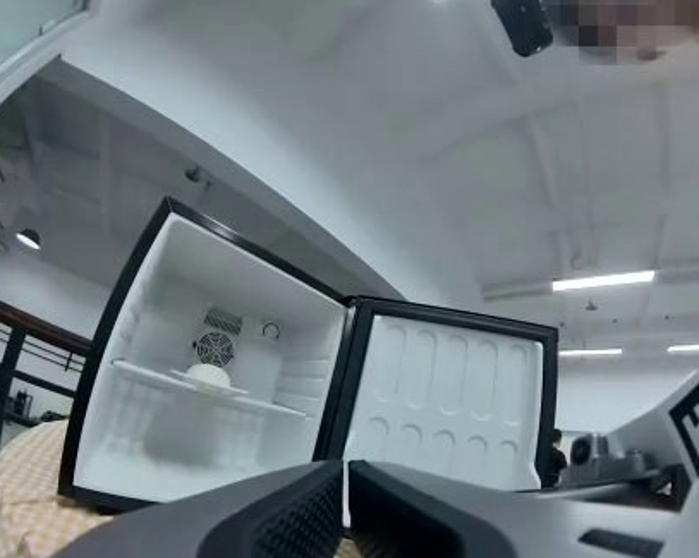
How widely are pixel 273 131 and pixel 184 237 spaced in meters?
1.654

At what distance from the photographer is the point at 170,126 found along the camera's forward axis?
1198mm

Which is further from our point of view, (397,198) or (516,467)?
(397,198)

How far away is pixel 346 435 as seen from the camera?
15.49 inches

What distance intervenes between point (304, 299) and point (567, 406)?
621.8 centimetres

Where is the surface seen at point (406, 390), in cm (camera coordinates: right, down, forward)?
(10.4, 19.6, 42.9)

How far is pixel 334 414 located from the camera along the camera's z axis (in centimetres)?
41.9

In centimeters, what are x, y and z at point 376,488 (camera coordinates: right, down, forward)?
(1.1, 7.2, 7.1)

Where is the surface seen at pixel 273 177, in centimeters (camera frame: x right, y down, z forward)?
(-46.3, -65.0, 160.3)

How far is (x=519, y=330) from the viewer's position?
1.470 ft

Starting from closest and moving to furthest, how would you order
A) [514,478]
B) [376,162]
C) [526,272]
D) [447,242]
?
1. [514,478]
2. [376,162]
3. [447,242]
4. [526,272]

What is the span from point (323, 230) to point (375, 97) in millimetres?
1517

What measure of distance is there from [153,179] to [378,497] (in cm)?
344.5

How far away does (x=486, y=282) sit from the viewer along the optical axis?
13.593 ft

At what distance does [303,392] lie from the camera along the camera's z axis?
1.646 feet

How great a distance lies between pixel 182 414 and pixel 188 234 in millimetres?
373

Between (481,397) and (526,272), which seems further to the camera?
(526,272)

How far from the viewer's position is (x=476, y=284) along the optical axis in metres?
4.000

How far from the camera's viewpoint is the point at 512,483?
315mm

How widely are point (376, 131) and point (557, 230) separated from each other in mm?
2580

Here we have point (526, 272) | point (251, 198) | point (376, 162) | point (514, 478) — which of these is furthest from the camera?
point (526, 272)

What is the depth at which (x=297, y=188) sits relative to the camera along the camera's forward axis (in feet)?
5.703
